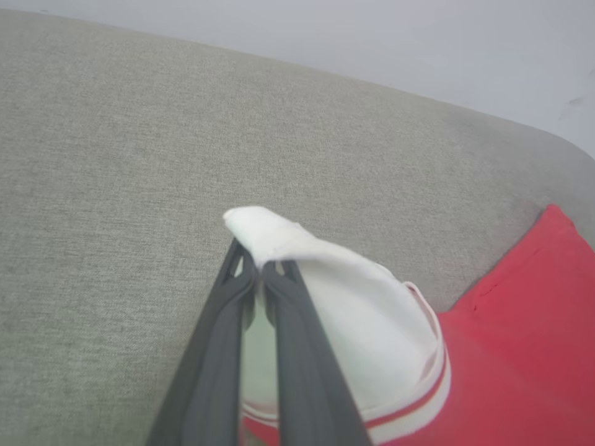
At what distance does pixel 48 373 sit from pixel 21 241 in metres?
0.076

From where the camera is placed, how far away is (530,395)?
0.201m

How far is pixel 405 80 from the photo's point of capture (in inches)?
24.75

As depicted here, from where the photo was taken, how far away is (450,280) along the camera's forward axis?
0.243m

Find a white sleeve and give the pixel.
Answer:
[351,310]

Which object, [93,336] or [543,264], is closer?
[93,336]

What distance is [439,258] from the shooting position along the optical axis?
0.826 ft

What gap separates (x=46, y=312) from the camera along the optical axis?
5.70 inches

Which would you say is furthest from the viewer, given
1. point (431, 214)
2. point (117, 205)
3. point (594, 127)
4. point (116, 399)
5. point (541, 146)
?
point (594, 127)

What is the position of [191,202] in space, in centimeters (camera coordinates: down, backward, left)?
(-1.4, -20.7, 7.3)

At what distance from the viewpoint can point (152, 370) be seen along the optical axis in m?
0.150

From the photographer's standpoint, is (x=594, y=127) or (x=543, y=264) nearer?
(x=543, y=264)

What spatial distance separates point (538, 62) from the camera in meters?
0.632

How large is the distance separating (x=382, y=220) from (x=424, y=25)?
1.585 feet

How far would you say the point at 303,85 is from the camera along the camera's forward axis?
1.182 ft

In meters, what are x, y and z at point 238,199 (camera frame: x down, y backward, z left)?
(-0.018, -0.221, 0.043)

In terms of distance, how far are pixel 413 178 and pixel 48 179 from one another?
299 mm

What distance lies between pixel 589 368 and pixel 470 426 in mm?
130
